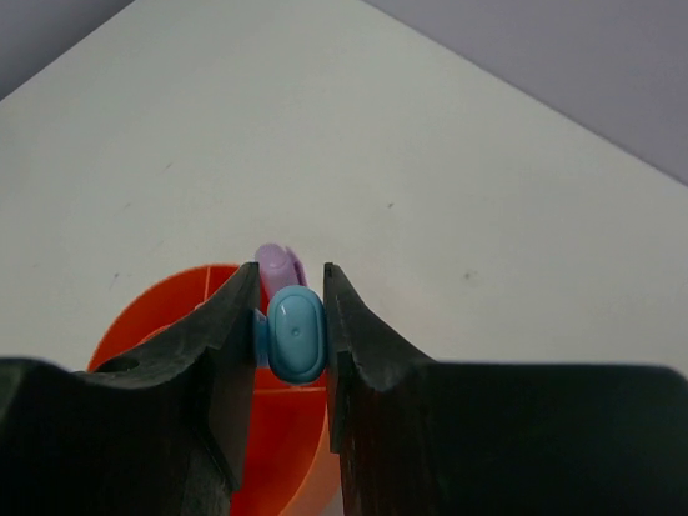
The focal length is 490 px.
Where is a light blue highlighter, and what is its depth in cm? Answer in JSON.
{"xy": [295, 315], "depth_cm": 11.9}
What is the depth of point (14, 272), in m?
0.470
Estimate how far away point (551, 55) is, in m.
0.354
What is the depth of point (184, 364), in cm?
7.4
